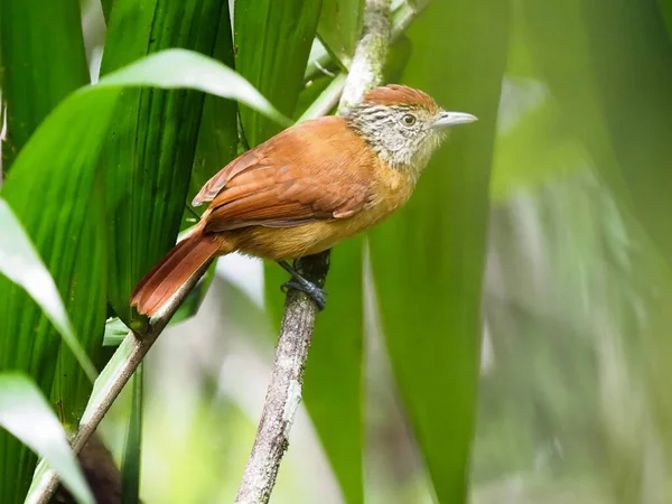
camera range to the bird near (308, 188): 42.3 centimetres.
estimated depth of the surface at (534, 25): 34.8 centimetres.
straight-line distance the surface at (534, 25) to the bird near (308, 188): 11.4 centimetres.
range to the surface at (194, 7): 32.8 centimetres.
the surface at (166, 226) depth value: 34.4 centimetres.
